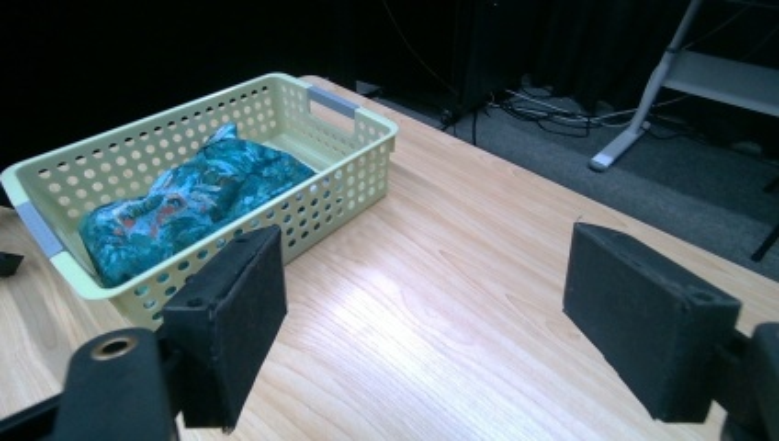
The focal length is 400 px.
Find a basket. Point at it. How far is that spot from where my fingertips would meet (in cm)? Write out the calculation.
Where the fingertips would meet: at (420, 243), depth ≈ 11.2 cm
Basket: at (366, 151), depth ≈ 37.0 cm
Forward = object depth - fingertip depth = 37.0 - 11.2 = 25.8 cm
Right of the fingertips ≈ -2.9 cm
Down from the fingertips ≈ -7.0 cm
Total distance = √(forward² + right² + down²) = √(25.8² + (-2.9)² + (-7.0)²) = 26.9 cm
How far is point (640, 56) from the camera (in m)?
1.811
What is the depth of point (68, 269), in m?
0.262
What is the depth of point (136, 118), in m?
1.469
